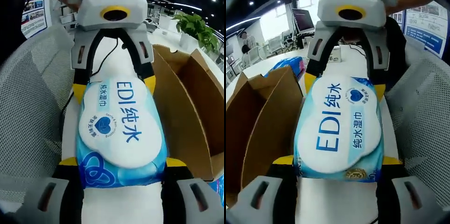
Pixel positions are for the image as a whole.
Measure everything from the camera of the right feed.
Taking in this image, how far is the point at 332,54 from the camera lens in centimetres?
32.8

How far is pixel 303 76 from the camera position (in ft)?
0.959

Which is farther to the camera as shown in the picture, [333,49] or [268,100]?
[333,49]

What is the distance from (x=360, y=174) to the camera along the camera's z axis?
0.228 feet

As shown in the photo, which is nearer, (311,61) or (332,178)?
(332,178)

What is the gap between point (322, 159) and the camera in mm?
70

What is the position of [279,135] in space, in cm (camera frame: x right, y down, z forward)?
(-9.1, 3.6, 13.1)

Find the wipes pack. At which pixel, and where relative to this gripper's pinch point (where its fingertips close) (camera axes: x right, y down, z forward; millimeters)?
[338, 130], offset (6, -36, -42)

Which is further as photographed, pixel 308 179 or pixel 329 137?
pixel 308 179

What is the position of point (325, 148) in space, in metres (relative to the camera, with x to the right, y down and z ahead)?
(-0.010, 0.029, 0.074)

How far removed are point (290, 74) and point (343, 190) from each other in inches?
8.46

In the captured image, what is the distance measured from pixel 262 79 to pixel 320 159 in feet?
0.744

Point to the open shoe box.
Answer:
(250, 126)

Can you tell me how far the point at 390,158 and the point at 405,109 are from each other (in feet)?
0.405

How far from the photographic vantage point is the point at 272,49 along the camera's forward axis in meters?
2.306

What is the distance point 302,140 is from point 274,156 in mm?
82

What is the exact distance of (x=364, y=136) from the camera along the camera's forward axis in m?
0.079

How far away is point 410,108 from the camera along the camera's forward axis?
6.04 inches

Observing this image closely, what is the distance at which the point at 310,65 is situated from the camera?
0.415 feet
